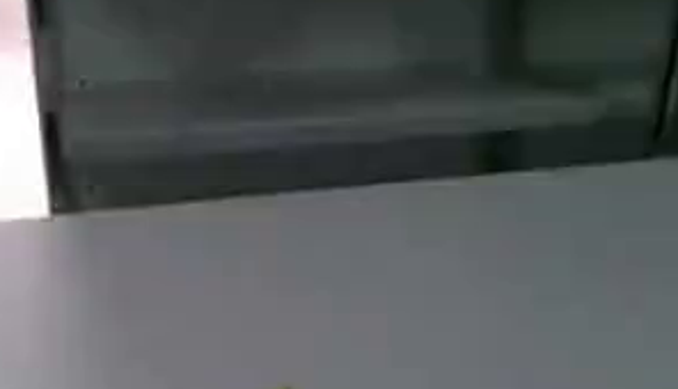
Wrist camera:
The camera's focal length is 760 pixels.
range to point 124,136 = 110.3 cm
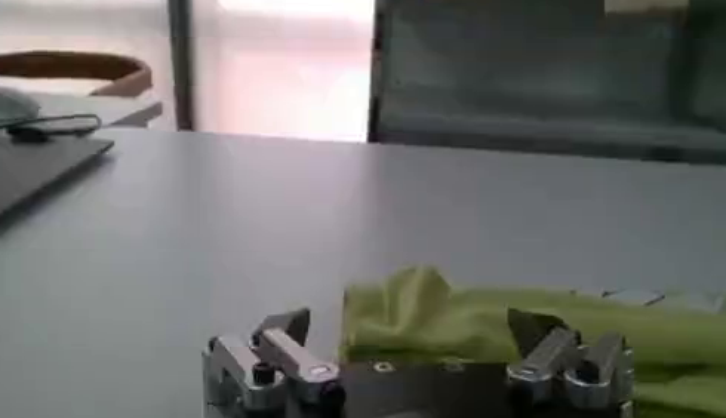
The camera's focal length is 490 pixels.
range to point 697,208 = 48.2 cm
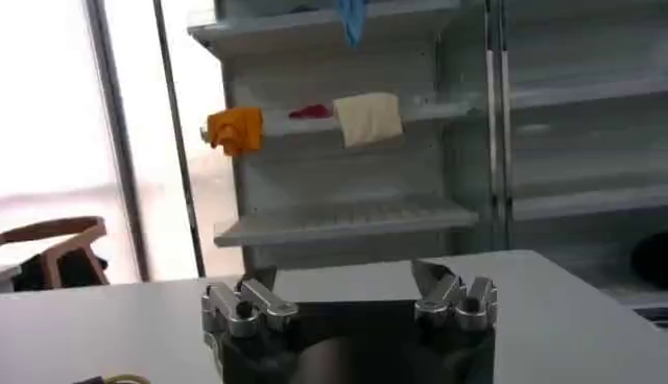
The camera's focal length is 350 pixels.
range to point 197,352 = 40.6 cm
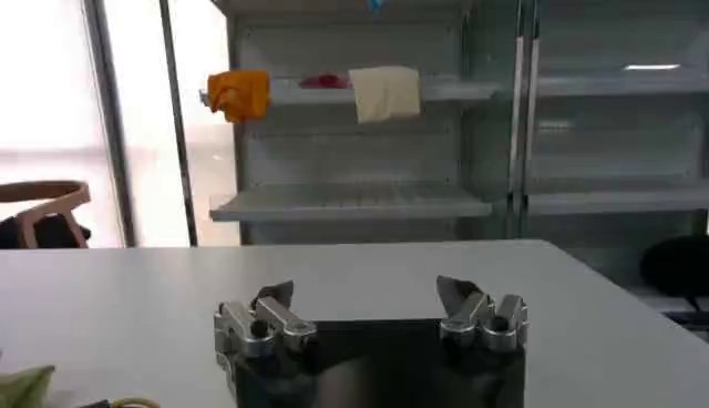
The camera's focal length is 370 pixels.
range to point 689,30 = 138.1 cm
